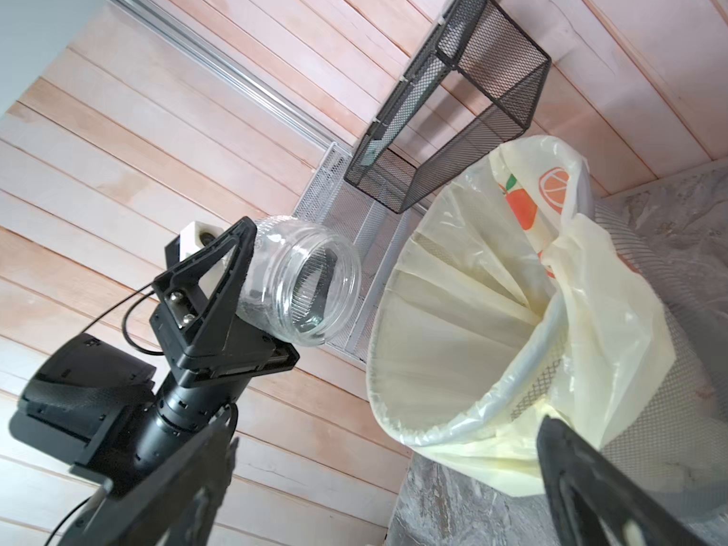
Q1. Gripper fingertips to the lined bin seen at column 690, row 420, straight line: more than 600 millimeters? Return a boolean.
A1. false

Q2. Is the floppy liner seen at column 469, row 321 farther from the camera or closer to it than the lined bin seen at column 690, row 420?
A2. farther

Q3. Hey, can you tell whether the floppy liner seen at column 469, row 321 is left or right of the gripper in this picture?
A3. right

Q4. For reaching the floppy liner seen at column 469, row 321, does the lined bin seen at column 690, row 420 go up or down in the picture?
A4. up

